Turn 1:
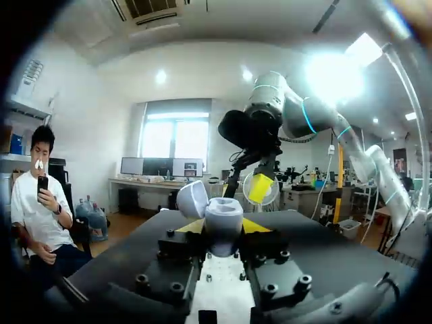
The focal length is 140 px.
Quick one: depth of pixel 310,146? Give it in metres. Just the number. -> 2.85
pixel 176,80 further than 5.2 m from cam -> nope
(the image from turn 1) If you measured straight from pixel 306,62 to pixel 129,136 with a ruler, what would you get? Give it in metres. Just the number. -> 3.88
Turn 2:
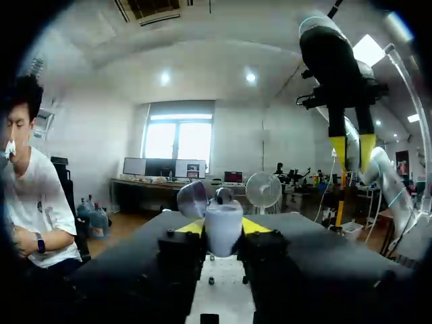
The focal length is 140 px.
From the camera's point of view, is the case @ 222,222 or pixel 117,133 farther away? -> pixel 117,133
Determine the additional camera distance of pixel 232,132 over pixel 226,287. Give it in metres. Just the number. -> 2.74
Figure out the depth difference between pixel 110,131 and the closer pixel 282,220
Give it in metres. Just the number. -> 1.52
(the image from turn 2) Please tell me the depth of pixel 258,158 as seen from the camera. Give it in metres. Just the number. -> 2.85
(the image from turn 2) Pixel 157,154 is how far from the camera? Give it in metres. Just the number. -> 2.98
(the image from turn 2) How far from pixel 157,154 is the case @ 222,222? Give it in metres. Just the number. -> 3.27
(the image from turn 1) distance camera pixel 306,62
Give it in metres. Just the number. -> 1.54
